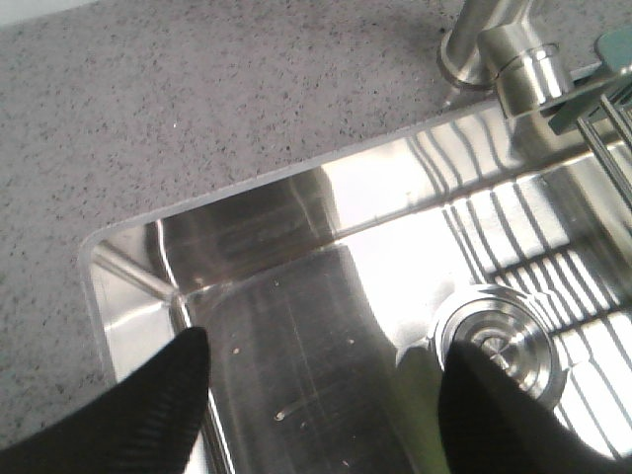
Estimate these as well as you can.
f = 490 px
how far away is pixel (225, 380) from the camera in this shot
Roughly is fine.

Close to 18 in.

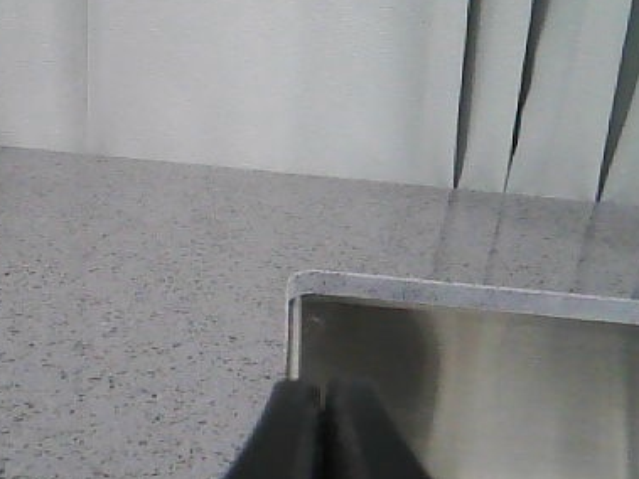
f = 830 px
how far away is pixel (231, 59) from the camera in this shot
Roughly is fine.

Close to 23 in.

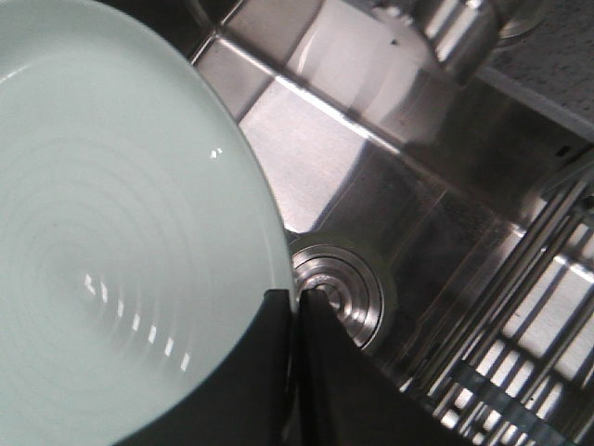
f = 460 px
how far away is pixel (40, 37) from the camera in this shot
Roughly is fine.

Close to 6 in.

